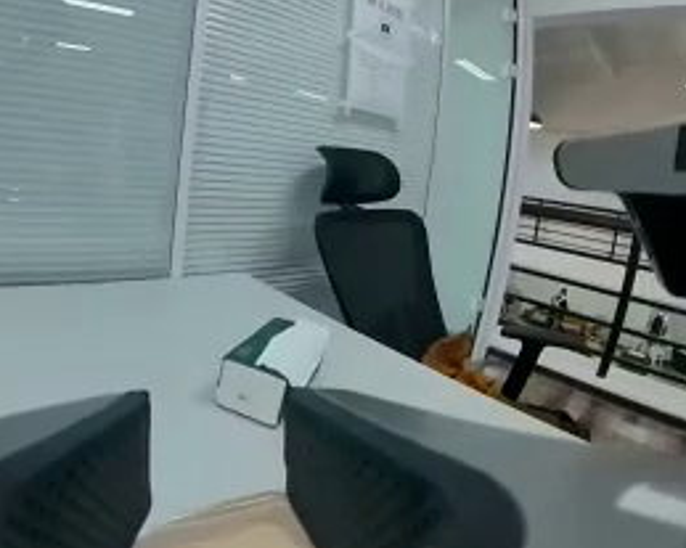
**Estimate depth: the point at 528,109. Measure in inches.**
92.8 inches

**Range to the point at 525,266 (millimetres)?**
2839 millimetres

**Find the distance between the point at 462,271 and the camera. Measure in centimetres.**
219.3 centimetres

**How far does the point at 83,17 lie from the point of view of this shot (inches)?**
22.8 inches

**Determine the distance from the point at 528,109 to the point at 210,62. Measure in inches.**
85.6 inches

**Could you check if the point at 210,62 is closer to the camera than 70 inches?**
yep

